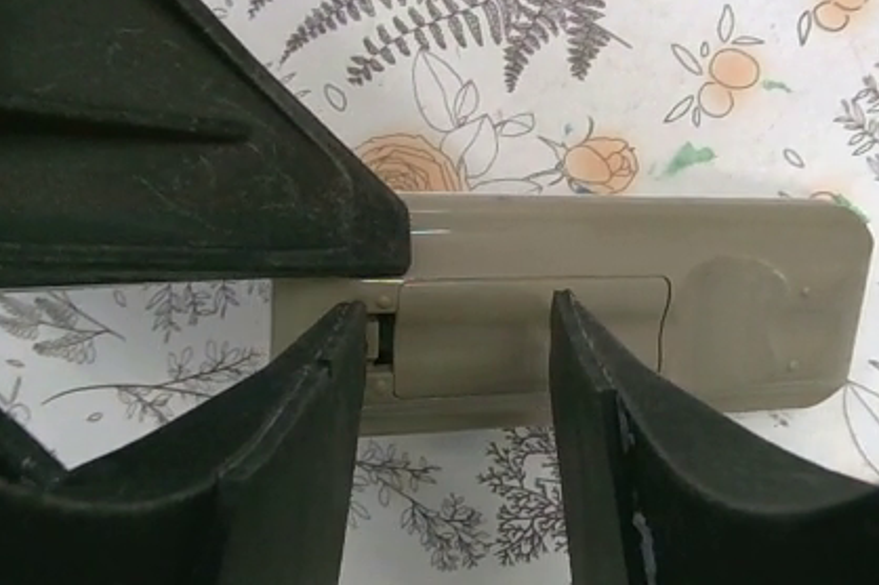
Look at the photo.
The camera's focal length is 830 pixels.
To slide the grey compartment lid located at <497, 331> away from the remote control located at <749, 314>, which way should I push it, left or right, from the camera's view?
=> Left.
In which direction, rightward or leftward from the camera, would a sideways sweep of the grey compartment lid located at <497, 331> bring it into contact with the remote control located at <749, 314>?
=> Rightward.
